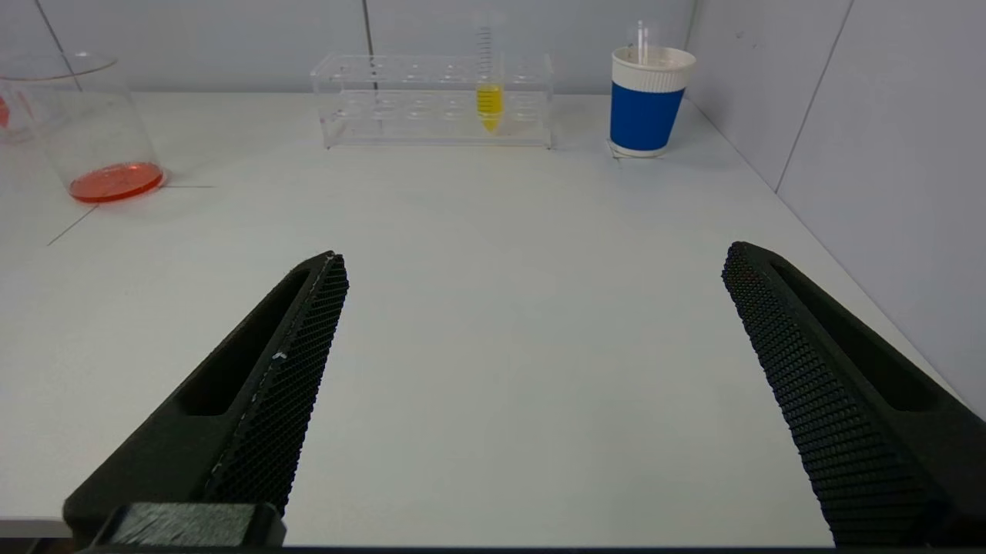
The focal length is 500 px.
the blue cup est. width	2.5 inches.
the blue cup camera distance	17.9 inches.
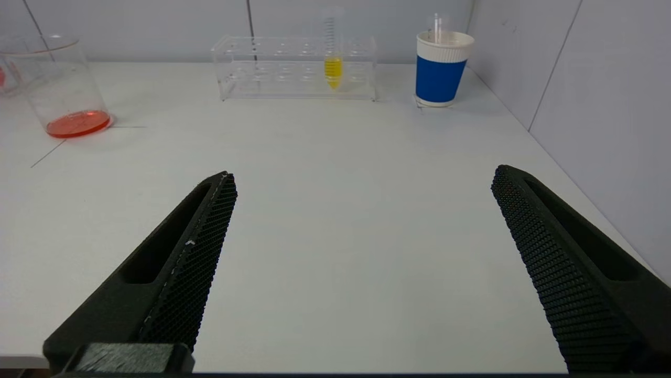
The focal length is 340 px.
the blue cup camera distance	17.8 inches.
